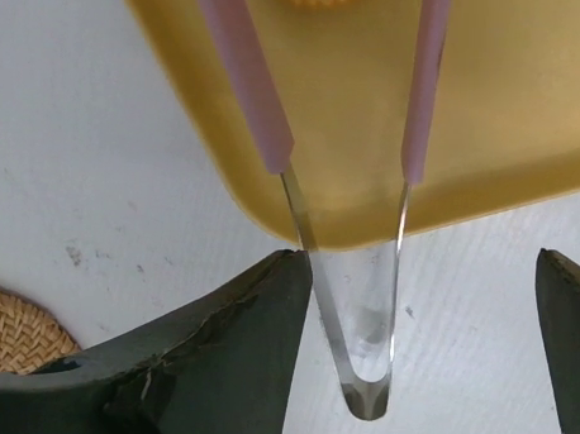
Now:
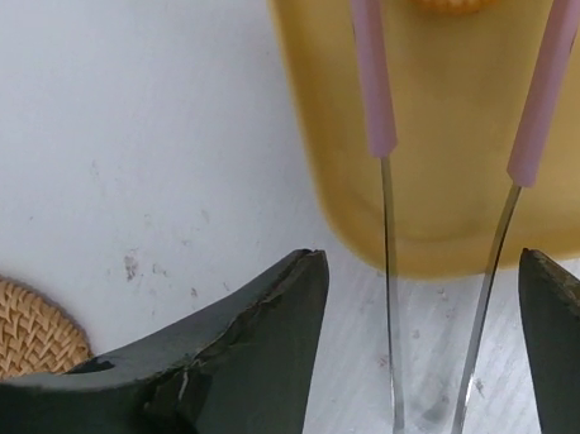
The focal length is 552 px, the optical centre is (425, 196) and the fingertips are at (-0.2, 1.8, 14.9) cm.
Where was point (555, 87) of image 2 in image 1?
[432, 93]
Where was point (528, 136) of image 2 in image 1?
[414, 135]
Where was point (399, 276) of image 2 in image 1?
[320, 248]
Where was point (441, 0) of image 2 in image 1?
[311, 0]
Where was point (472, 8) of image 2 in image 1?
[344, 5]
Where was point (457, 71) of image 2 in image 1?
[342, 63]
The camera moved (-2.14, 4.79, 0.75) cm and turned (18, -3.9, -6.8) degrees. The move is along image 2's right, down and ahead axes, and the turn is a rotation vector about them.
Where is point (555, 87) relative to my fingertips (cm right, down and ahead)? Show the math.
Match in image 1: (432, 93)
Lens distortion: small
Without the rotation = (432, 93) rotated by (-18, 3.9, 6.8) degrees = (471, 271)
Parallax in y = 271 − 87 = 184 px
Pixels from centre = 271 − 196 = 75 px
Depth = (focal length × move down − pixels from centre × move ahead) ÷ parallax = (552 × 4.79 − 75 × 0.75) ÷ 184 = (2644.08 − 56.25) ÷ 184 = 2587.83 ÷ 184 = 14.1 cm
Right of the camera = (x − centre x) × depth ÷ focal length = (555 − 425) × 14.1 ÷ 552 = 3.3 cm
Down from the camera = (y − centre y) × depth ÷ focal length = (87 − 196) × 14.1 ÷ 552 = -2.8 cm
Offset = (right, down, depth) − fingertips = (3.3, -2.8, 14.1) − (-0.2, 1.8, 14.9) = (3.5, -4.6, -0.8) cm
Is that point where the fingertips would close? no
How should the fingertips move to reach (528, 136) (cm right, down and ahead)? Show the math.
Match in image 1: (414, 135)
Lens distortion: small
Without the rotation = (414, 135) rotated by (-18, 3.9, 6.8) degrees = (449, 311)
Parallax in y = 311 − 136 = 175 px
Pixels from centre = 311 − 196 = 115 px
Depth = (focal length × move down − pixels from centre × move ahead) ÷ parallax = (552 × 4.79 − 115 × 0.75) ÷ 175 = (2644.08 − 86.25) ÷ 175 = 2557.83 ÷ 175 = 14.6 cm
Right of the camera = (x − centre x) × depth ÷ focal length = (528 − 425) × 14.6 ÷ 552 = 2.7 cm
Down from the camera = (y − centre y) × depth ÷ focal length = (136 − 196) × 14.6 ÷ 552 = -1.6 cm
Offset = (right, down, depth) − fingertips = (2.7, -1.6, 14.6) − (-0.2, 1.8, 14.9) = (2.9, -3.4, -0.3) cm
Is that point where the fingertips would close? no
